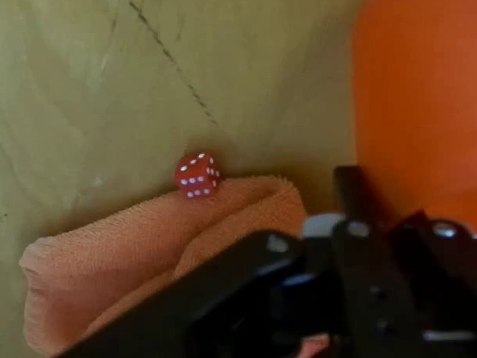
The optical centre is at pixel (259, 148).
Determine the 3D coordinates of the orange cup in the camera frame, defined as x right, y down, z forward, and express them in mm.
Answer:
[56, -14, 149]
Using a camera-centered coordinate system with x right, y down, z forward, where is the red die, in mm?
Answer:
[-27, 12, 251]
